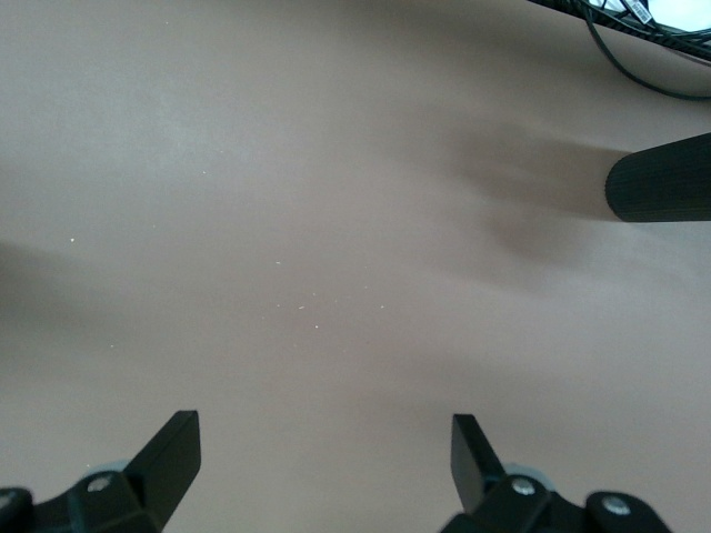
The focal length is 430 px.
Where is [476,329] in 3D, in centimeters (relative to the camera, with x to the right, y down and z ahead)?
(16.3, 8.5, 59.6)

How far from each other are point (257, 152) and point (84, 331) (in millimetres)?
329

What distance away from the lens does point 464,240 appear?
0.584m

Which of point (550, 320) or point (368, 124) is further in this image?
point (550, 320)

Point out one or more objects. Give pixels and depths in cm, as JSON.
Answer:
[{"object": "black cylinder", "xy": [661, 178], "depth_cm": 46.8}]

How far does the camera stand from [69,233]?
55.3cm

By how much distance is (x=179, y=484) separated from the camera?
13.2 cm

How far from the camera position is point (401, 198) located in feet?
1.882

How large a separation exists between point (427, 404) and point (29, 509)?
1.792 feet

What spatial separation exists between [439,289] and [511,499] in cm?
49.4

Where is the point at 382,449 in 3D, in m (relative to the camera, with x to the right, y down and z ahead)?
(0.034, 0.255, 0.604)

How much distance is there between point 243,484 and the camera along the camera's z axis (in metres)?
0.597

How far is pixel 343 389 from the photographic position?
23.33 inches

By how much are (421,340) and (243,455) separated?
0.965 feet

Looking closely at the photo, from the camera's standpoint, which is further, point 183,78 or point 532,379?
point 532,379

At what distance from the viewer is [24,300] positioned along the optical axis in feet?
1.829

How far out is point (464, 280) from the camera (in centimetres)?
58.9
